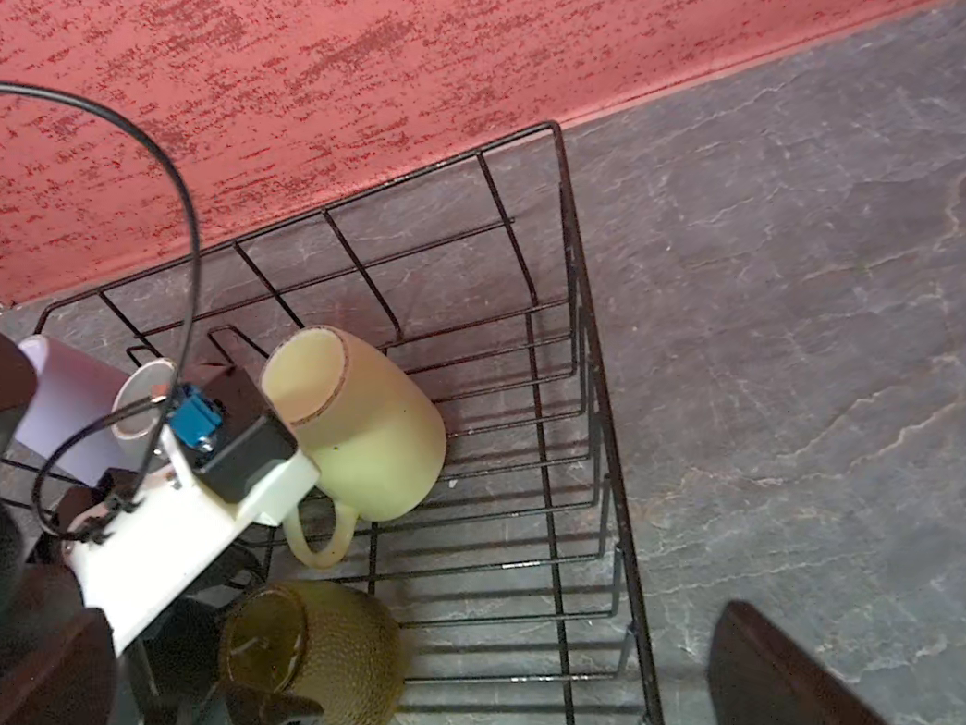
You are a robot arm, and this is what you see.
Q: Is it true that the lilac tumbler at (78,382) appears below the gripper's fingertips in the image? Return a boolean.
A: False.
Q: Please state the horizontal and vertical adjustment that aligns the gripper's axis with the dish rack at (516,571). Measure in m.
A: Right by 0.063 m; down by 0.205 m.
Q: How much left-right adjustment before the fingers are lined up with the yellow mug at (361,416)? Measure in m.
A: Left by 0.024 m.
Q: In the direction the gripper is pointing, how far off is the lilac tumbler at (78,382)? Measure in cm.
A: 28.5 cm.
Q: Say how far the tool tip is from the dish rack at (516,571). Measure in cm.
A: 28.7 cm.
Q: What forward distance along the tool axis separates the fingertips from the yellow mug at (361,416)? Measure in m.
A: 0.200 m.
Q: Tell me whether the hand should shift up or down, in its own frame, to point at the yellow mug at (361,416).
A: Down.
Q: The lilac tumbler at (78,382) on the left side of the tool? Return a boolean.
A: True
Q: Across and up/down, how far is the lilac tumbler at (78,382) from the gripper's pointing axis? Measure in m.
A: Left by 0.222 m; down by 0.150 m.
